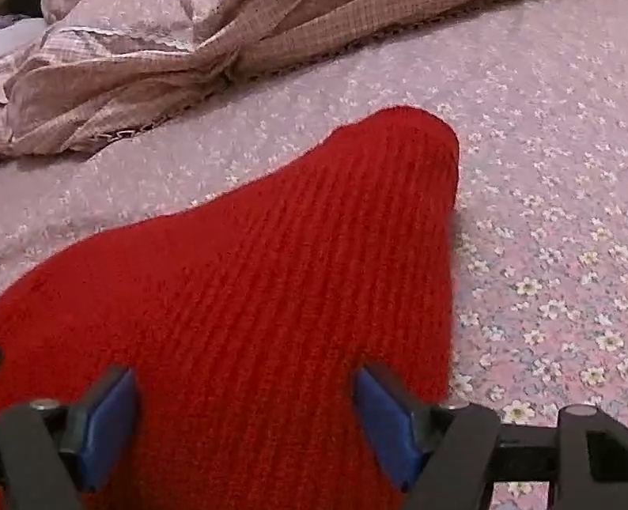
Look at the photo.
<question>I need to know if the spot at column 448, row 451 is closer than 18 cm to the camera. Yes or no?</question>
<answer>yes</answer>
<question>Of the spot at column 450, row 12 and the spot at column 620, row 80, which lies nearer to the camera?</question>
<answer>the spot at column 620, row 80</answer>
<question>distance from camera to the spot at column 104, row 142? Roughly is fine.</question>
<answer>66 cm</answer>
